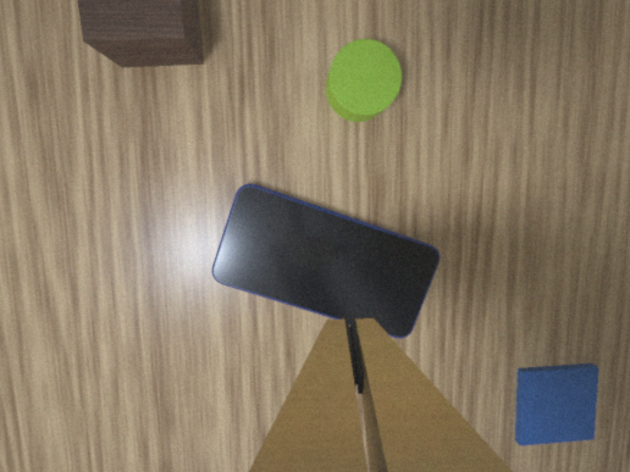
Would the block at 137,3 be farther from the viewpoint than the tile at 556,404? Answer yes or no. No
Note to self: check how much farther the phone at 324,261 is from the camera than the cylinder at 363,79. Roughly 32 mm
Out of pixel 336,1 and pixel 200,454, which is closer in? Pixel 336,1
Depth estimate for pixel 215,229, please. Roughly 224 mm
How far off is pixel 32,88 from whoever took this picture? Roughly 203 mm
